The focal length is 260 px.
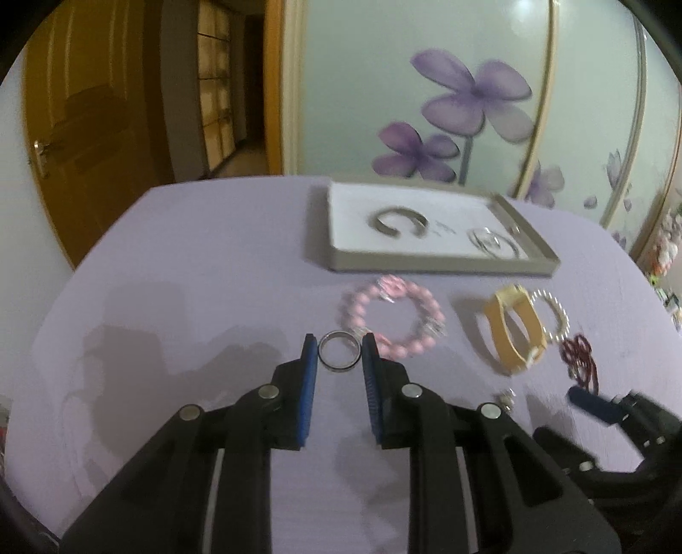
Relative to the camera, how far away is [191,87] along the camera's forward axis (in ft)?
4.983

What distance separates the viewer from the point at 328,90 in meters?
0.571

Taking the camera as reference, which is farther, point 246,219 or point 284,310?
point 246,219

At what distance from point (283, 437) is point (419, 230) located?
292 mm

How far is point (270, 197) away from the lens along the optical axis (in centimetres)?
35.9

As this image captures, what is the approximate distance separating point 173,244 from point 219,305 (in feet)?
0.432

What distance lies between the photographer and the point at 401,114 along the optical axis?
620 millimetres

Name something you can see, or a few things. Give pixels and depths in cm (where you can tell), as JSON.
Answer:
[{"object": "silver ring", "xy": [340, 352]}, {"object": "grey tray", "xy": [426, 266], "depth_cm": 24.5}, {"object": "pink bead bracelet", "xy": [394, 322]}, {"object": "silver cuff", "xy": [399, 222], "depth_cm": 32.2}, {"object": "round table", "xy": [192, 264], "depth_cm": 24.6}]

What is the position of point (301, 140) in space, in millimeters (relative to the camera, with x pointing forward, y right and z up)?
(671, -110, 394)

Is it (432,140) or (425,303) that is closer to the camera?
(425,303)

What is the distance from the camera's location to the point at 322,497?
0.363ft

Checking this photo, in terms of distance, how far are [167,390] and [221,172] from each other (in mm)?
2894

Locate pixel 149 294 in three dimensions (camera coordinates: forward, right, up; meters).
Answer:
(0.211, -0.191, -0.016)

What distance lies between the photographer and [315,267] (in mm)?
253

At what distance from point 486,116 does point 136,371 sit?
95.0 cm

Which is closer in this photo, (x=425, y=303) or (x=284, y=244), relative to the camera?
(x=425, y=303)

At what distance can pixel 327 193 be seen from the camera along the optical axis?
0.374 metres

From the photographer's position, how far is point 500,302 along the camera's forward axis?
0.190 metres
